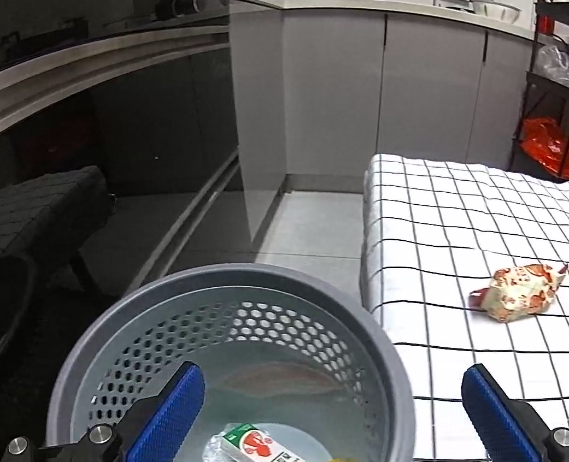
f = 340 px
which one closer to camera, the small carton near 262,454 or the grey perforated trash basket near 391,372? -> the grey perforated trash basket
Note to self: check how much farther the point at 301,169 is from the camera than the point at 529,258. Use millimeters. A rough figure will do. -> 1015 millimeters
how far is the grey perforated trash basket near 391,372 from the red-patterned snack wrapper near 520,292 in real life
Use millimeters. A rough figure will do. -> 153 millimeters
